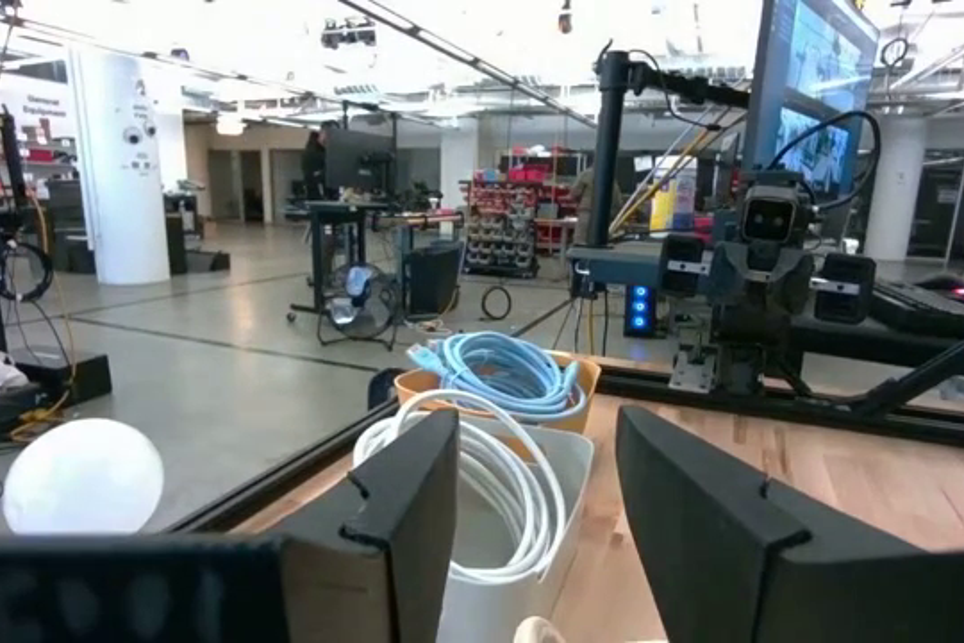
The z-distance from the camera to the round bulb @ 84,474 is 23.5 cm.
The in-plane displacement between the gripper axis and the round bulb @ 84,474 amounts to 17.5 cm to the left and 8.2 cm down.
